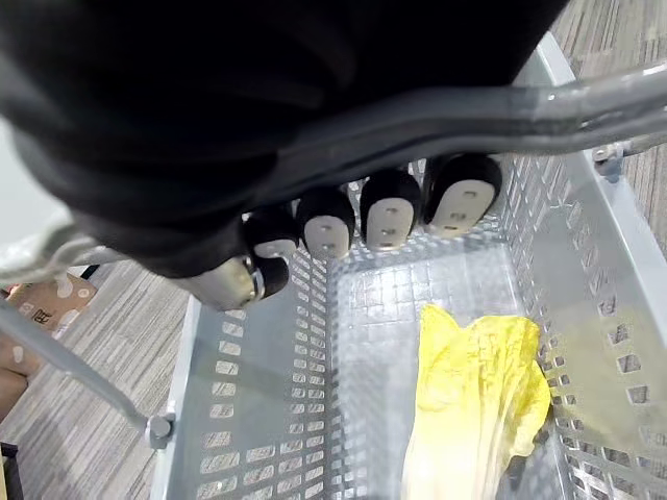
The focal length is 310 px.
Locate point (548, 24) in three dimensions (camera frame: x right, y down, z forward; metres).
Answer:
(0.037, -0.040, 0.052)

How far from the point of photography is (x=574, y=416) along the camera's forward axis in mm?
191

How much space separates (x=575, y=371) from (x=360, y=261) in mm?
247

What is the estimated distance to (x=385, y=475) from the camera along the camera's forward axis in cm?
29.3

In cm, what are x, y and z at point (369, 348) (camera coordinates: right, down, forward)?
(4.9, 9.5, 34.5)

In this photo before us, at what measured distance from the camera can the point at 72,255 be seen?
0.09 meters

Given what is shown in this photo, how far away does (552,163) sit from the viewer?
169 mm

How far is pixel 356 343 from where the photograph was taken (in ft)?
1.16

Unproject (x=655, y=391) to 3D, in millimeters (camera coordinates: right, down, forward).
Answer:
(113, 44, 105)

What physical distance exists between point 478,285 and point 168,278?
1.045 feet

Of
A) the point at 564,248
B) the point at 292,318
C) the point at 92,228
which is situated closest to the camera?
the point at 92,228

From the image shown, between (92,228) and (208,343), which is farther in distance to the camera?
(208,343)

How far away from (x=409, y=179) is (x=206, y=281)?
0.06 m

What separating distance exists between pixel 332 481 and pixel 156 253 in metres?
0.32

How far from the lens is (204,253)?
2.84 inches

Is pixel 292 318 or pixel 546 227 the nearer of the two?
pixel 546 227

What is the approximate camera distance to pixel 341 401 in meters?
0.33

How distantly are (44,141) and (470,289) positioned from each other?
0.35 m

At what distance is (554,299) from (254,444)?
223 mm

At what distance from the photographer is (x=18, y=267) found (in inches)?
3.86

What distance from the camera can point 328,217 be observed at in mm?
83

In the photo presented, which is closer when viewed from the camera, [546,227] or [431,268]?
[546,227]

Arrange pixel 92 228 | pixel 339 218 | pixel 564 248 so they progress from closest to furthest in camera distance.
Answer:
pixel 92 228
pixel 339 218
pixel 564 248
